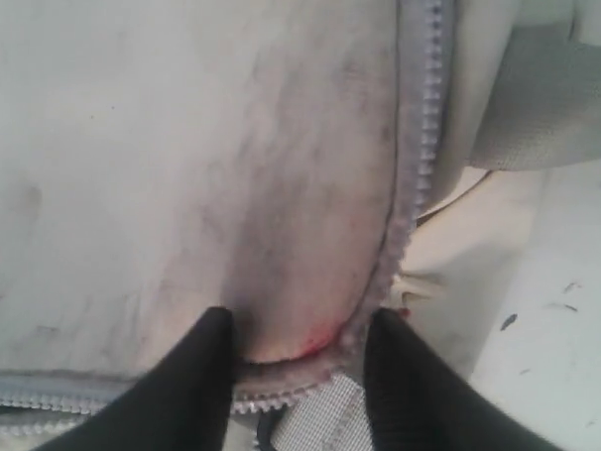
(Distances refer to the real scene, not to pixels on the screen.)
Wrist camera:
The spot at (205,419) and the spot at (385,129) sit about 7.4 centimetres from each other.
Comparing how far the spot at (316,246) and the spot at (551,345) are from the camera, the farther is the spot at (551,345).
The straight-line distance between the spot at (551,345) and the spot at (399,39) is 14.6 centimetres.
